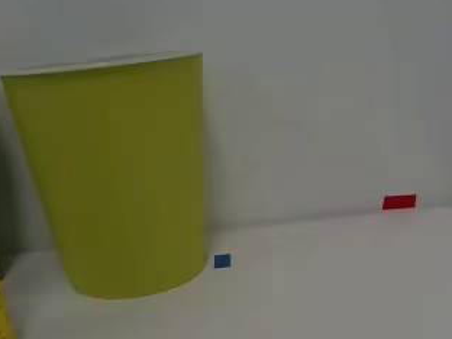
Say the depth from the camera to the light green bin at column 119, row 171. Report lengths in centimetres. approximately 52.1 centimetres
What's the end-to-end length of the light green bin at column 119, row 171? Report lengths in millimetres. approximately 229 millimetres
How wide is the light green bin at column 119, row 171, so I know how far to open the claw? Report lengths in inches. approximately 6.3 inches
